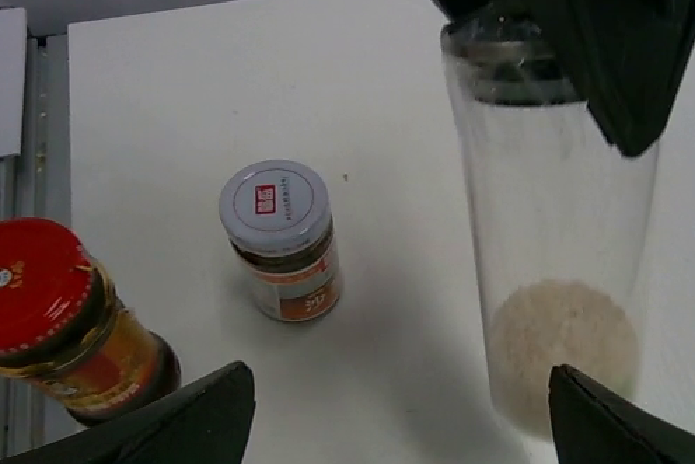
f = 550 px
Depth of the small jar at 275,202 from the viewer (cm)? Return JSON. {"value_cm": 30.5}
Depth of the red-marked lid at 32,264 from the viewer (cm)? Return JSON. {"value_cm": 23.3}
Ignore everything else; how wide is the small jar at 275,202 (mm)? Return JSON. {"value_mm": 56}
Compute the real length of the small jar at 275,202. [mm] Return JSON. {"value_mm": 104}
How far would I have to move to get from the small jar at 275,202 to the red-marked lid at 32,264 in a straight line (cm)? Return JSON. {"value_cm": 11.9}
